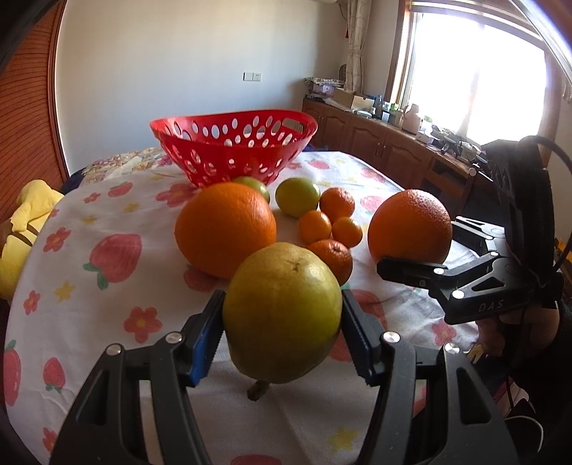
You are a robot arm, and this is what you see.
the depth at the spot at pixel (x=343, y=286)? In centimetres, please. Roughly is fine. 20 centimetres, roughly.
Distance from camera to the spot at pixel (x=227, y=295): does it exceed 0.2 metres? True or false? false
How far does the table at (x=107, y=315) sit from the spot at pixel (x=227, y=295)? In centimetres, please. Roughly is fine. Approximately 14 centimetres.
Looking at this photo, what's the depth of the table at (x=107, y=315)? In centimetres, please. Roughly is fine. Its depth is about 14 centimetres.
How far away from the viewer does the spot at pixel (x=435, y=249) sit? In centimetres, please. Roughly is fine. 14 centimetres, roughly.
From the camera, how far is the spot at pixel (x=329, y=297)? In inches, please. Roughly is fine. About 4 inches.
